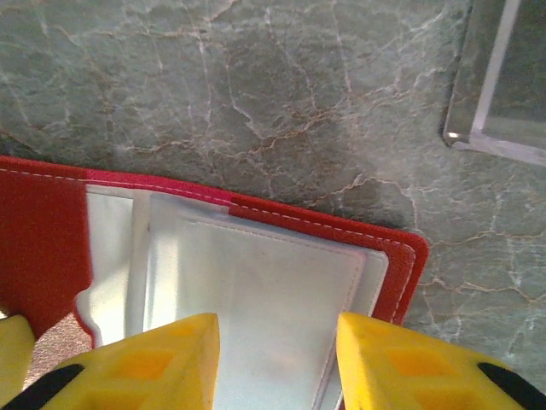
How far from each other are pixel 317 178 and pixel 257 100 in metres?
0.028

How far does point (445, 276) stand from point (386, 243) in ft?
0.084

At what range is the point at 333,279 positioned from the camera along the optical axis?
10.6 centimetres

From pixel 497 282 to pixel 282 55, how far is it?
9.8 cm

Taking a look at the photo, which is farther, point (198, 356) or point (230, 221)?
point (230, 221)

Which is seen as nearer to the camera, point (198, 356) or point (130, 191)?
point (198, 356)

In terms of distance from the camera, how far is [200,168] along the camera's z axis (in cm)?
10.0

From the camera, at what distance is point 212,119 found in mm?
94

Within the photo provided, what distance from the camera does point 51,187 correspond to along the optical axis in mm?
101

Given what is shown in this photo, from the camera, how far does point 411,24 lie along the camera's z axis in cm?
8.4

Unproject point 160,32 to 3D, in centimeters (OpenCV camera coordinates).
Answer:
(-3.0, -4.5, 8.7)

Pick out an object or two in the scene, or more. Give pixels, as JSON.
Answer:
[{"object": "clear rack", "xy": [503, 77]}]

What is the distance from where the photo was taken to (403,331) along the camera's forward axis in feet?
0.253

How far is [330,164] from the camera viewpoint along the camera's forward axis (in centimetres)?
9.7

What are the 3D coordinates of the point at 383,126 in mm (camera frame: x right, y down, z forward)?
(30, -21, 93)

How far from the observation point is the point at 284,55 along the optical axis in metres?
0.088

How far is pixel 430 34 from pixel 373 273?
69 mm
